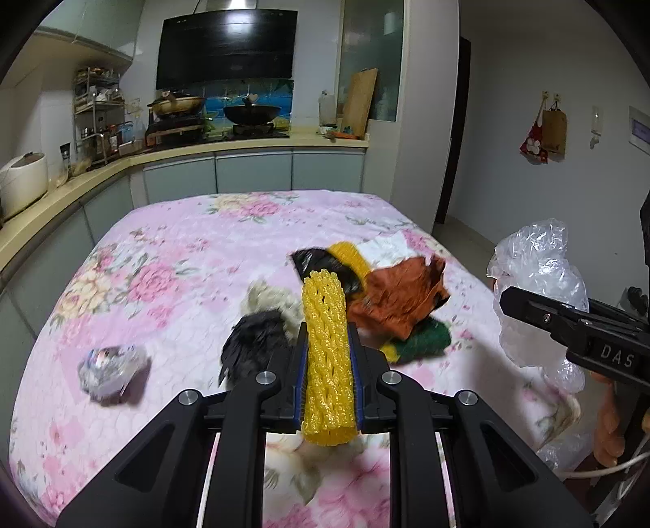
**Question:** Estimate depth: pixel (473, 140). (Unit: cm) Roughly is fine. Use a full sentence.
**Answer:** Pixel (473, 140) sits 181 centimeters from the camera.

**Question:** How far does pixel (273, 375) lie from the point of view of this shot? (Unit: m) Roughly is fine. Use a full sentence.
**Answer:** From the lens, pixel (273, 375) is about 0.07 meters away.

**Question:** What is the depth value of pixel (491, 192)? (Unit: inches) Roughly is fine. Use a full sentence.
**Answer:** Pixel (491, 192) is at a depth of 71 inches.

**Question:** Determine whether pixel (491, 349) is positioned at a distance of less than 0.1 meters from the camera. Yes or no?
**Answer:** no

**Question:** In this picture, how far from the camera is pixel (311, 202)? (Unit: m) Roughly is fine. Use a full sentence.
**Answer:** The range from the camera to pixel (311, 202) is 0.53 meters.

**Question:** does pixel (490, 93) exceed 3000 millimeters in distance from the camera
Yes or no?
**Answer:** no

